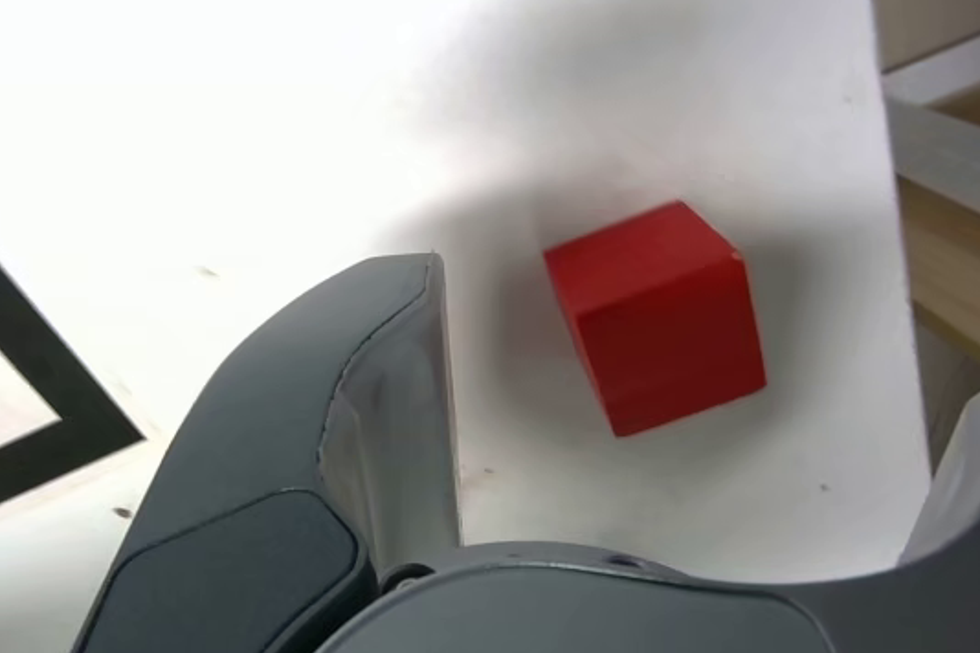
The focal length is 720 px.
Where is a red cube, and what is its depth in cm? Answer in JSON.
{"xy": [654, 290], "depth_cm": 16.2}
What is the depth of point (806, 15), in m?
0.174
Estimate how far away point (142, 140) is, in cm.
17.8
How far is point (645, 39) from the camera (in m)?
0.174
